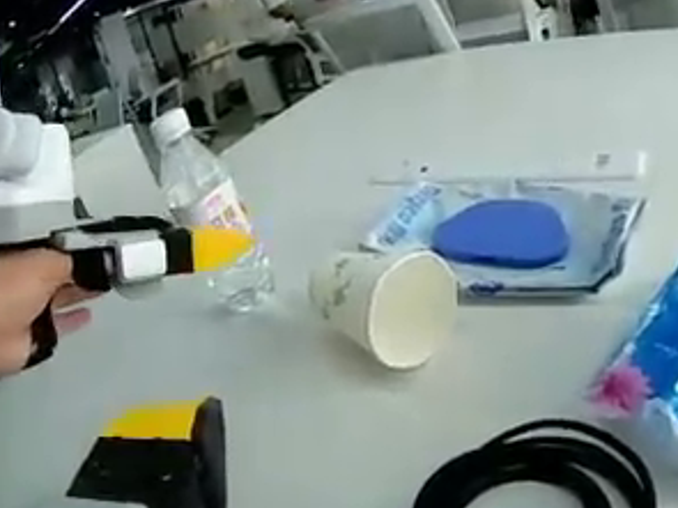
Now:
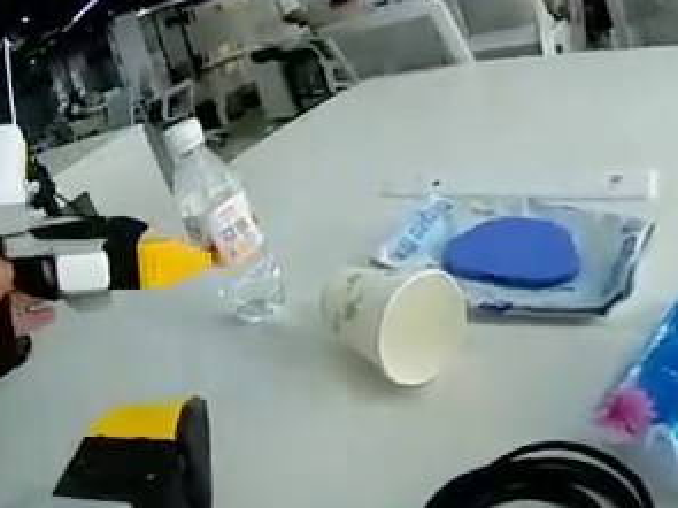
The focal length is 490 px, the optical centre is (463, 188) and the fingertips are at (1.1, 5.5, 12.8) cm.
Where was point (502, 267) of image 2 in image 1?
[491, 249]
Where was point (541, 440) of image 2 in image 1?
[535, 419]
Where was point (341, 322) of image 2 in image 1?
[330, 309]
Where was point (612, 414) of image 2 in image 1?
[606, 391]
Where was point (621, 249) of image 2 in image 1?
[611, 227]
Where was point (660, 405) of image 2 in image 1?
[655, 380]
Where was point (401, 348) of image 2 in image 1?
[392, 332]
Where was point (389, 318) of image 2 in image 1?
[378, 302]
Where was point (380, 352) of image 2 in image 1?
[370, 337]
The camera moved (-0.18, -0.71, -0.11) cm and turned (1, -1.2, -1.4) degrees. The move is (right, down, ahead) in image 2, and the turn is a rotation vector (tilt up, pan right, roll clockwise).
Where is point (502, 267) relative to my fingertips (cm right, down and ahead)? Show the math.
Match in image 1: (491, 249)
Lens distortion: small
With the camera's turn undone = (491, 249) rotated by (-1, 1.2, 1.4) degrees = (500, 259)
Parallax in y = 259 − 267 = -8 px, too small to triangulate
Estimated depth ≈ 36.7 cm
Right of the camera = (x − centre x) × depth ÷ focal length = (502 − 463) × 36.7 ÷ 490 = 2.9 cm
Down from the camera = (y − centre y) × depth ÷ focal length = (267 − 188) × 36.7 ÷ 490 = 5.9 cm
Offset = (right, down, depth) − fingertips = (2.9, 5.9, 36.7) − (1.1, 5.5, 12.8) = (1.8, 0.4, 23.9) cm
Is that point where the fingertips would close? no
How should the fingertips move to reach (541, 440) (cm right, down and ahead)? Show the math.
Match in image 1: (535, 419)
Lens distortion: too large to triangulate
Estimated depth ≈ 24.2 cm
Right of the camera ≈ 4.2 cm
Down from the camera ≈ 13.9 cm
Offset = (right, down, depth) − fingertips = (4.2, 13.9, 24.2) − (1.1, 5.5, 12.8) = (3.1, 8.4, 11.4) cm
Is that point where the fingertips would close? no
